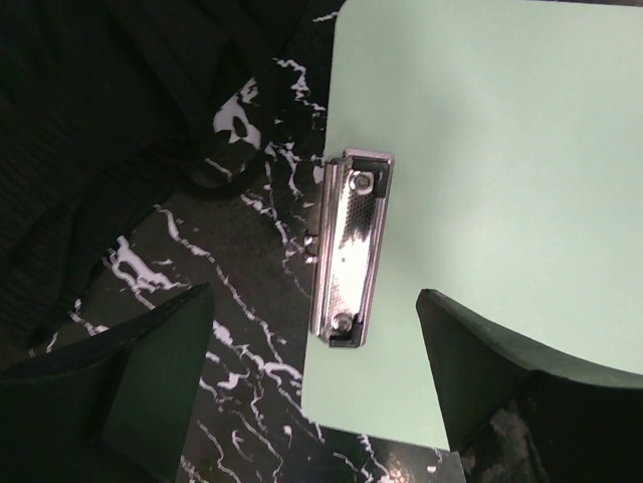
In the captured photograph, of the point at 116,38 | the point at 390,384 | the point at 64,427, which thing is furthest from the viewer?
the point at 390,384

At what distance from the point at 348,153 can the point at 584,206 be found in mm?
100

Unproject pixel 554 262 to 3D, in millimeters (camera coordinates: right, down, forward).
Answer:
(102, 7, 171)

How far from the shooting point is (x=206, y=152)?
164 millimetres

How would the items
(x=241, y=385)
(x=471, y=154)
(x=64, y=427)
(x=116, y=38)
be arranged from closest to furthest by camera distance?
(x=64, y=427) < (x=116, y=38) < (x=471, y=154) < (x=241, y=385)

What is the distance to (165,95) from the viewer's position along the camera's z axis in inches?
5.81

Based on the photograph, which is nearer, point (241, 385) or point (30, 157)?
point (30, 157)

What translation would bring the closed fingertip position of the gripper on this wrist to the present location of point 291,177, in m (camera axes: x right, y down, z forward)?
(-0.012, -0.050, 0.029)

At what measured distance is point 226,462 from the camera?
0.267 m

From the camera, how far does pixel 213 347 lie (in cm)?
22.8

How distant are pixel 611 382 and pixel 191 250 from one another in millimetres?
183

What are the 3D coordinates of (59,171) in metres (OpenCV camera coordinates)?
(-0.113, -0.032, 0.167)

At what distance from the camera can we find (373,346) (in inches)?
8.11

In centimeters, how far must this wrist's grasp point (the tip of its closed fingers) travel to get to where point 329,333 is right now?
5.5

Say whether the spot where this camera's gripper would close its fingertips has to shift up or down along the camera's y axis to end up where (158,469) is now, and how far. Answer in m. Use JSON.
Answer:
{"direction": "down", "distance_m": 0.038}

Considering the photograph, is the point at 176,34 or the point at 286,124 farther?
the point at 286,124

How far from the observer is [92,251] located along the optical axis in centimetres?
20.4

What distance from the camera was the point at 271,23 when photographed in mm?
149

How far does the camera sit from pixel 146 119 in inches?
5.84

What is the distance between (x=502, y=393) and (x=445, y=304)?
4.4cm

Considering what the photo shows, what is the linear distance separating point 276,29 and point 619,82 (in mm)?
129

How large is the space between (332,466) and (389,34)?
0.802 feet

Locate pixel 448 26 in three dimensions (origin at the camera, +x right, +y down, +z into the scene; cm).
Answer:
(4.7, -8.1, 14.4)

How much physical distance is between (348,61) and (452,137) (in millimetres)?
52

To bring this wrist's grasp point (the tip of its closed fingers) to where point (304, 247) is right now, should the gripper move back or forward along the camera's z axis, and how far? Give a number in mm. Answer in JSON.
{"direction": "forward", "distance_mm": 42}

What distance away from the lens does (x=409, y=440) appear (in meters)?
0.227

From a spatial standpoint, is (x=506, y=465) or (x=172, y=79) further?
(x=172, y=79)
